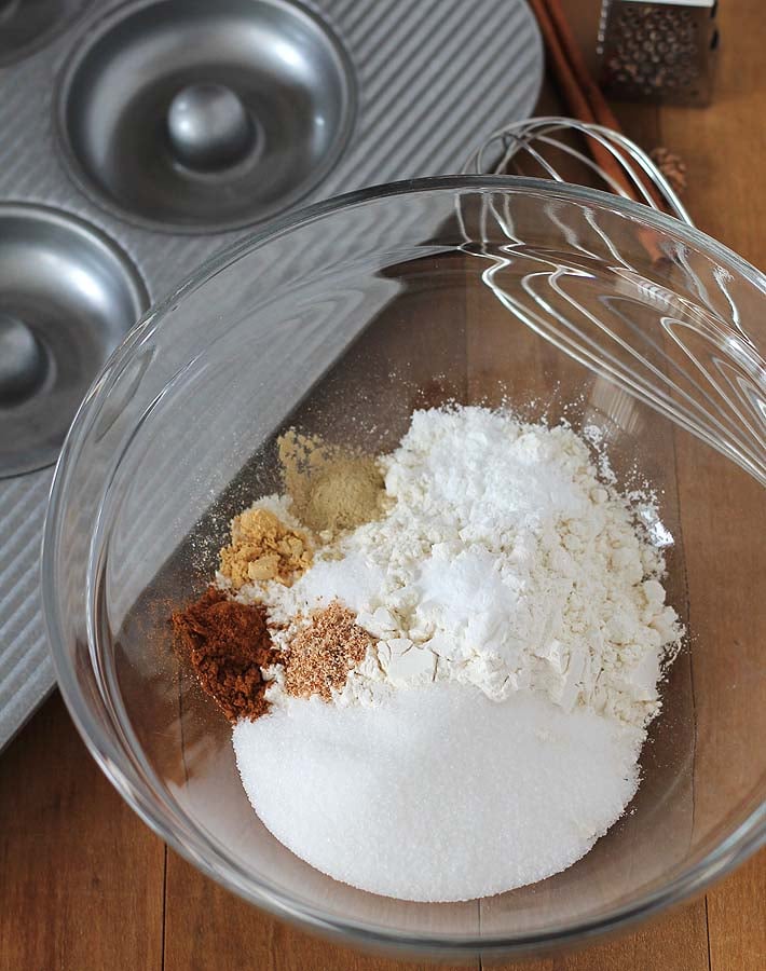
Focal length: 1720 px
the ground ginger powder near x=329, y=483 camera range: 0.468 m
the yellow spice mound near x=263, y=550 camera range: 0.456 m
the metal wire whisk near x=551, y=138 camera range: 0.526 m
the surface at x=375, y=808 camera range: 0.426 m
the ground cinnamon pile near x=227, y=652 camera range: 0.443 m
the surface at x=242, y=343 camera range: 0.476 m
